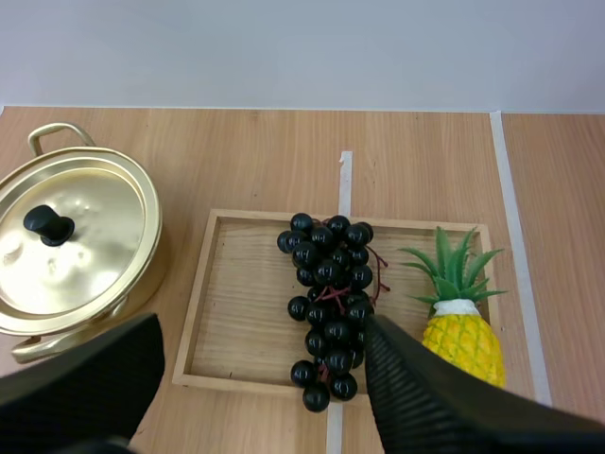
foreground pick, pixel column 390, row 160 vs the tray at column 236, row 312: the tray at column 236, row 312
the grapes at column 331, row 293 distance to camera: 11.2 in
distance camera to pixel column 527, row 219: 13.9 in
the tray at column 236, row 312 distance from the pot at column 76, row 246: 5.6 in
